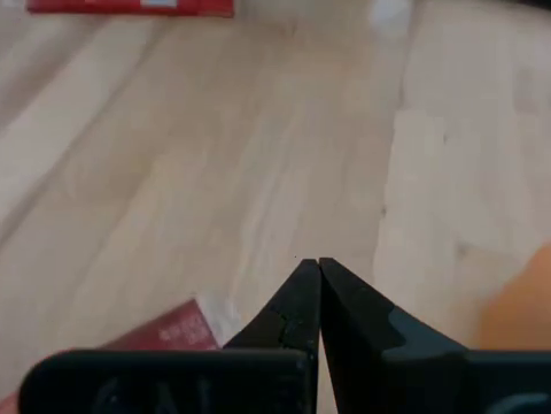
Euclidean pixel (421, 303)–pixel (323, 392) (mm): 71
less depth (pixel (323, 392) vs pixel (56, 191)): pixel (323, 392)
pixel (271, 86) depth (mm): 273
distance from camera to pixel (435, 160) (mm): 251
direct distance pixel (56, 191)–pixel (335, 375) (mm): 192
true distance pixel (435, 160) to pixel (297, 169) (mm): 97
shallower of pixel (335, 375) and pixel (421, 303): pixel (335, 375)
sensor-to-pixel (297, 169) distance (mm): 235
